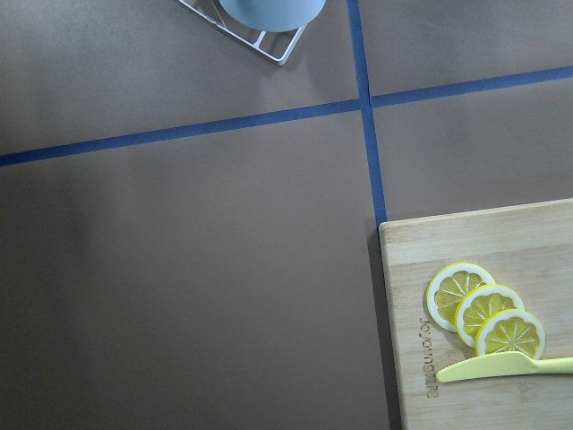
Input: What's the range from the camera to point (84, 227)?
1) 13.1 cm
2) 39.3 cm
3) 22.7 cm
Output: 2) 39.3 cm
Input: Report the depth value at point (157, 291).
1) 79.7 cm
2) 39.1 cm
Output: 2) 39.1 cm
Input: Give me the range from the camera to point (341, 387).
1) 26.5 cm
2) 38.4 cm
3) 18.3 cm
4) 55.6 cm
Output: 2) 38.4 cm
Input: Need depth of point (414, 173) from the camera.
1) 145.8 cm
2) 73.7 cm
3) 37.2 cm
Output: 3) 37.2 cm
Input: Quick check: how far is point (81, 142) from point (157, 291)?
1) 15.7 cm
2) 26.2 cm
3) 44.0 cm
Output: 1) 15.7 cm
